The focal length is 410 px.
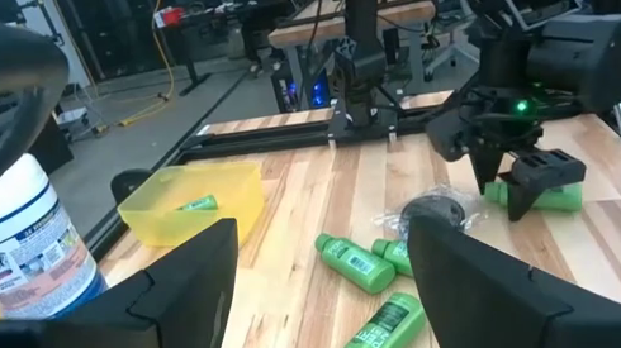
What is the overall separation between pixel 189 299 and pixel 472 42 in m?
0.446

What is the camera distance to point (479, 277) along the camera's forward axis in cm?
7.6

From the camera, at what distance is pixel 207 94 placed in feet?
14.293

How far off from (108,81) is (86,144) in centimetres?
152.0

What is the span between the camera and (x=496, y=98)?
423 mm

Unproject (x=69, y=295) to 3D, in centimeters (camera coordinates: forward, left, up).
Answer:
(40.2, 24.3, -12.2)

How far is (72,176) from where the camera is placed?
321.4 centimetres

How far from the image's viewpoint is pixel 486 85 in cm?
43.5

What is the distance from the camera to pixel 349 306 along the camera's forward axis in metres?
0.425

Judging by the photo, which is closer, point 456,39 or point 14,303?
point 14,303

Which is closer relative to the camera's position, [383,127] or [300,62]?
[383,127]

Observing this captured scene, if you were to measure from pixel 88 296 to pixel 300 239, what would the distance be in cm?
25.2

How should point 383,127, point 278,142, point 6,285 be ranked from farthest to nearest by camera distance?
point 278,142, point 383,127, point 6,285

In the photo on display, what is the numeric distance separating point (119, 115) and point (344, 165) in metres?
4.217

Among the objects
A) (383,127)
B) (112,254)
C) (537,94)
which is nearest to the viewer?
(537,94)

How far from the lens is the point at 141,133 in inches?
150.21

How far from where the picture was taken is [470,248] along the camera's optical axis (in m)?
0.086

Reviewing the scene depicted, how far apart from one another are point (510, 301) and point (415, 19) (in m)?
2.013

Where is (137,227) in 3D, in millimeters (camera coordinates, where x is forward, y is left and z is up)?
(574, 247, -75)

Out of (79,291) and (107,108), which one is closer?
(79,291)

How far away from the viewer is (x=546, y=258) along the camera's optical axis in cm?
42.7

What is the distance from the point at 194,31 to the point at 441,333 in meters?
5.095

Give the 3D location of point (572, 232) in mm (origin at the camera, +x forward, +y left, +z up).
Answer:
(451, -278, -62)
